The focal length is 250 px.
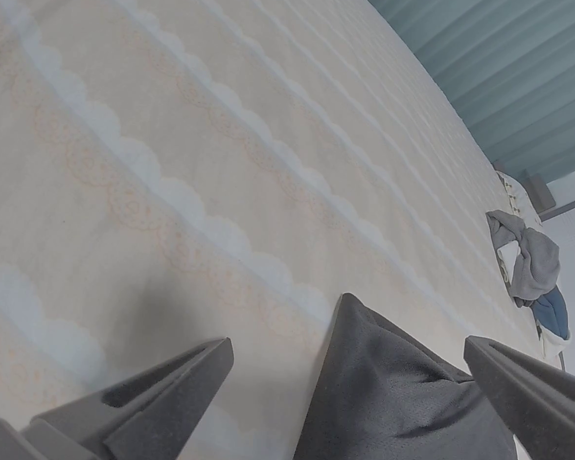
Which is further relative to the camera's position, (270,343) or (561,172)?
(561,172)

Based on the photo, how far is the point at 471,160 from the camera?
636 mm

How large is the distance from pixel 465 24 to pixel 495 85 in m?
0.386

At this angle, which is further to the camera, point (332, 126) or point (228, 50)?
point (332, 126)

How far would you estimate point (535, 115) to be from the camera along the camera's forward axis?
3.107 ft

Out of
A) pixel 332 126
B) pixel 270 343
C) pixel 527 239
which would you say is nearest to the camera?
pixel 270 343

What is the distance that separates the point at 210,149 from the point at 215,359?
0.105 m

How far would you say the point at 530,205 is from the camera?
871 millimetres

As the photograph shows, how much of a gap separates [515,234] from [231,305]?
625mm

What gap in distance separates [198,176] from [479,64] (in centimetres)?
158.0

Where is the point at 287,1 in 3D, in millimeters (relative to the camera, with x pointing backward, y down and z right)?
(-278, -312, -16)

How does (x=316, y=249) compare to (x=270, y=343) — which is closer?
(x=270, y=343)

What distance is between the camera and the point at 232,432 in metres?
0.090

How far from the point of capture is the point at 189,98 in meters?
0.141

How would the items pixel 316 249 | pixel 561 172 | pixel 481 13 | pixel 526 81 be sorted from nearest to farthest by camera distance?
1. pixel 316 249
2. pixel 481 13
3. pixel 526 81
4. pixel 561 172

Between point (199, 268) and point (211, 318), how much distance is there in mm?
22

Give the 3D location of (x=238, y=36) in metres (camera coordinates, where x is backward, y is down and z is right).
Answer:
(-0.188, -0.164, -0.050)

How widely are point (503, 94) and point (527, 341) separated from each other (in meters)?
1.368

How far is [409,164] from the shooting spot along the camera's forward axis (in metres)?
0.292

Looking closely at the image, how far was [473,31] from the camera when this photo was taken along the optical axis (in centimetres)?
84.6

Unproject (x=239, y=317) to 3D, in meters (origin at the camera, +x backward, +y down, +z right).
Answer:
(-0.115, 0.040, -0.023)

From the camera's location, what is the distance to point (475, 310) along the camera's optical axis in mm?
262

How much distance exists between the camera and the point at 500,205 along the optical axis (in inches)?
27.45
